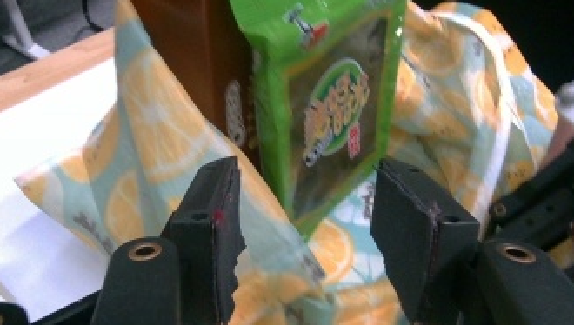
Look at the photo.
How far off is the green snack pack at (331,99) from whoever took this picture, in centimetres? The depth is 20 cm.
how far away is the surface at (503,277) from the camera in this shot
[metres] Roughly 0.06 m from the viewpoint.
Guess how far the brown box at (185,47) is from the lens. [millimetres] I'd estimate 153 mm.
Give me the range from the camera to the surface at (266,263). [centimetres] Its depth is about 15 cm.
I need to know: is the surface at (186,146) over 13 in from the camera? nope
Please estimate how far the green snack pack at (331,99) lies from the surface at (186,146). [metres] Looks like 0.08 m.
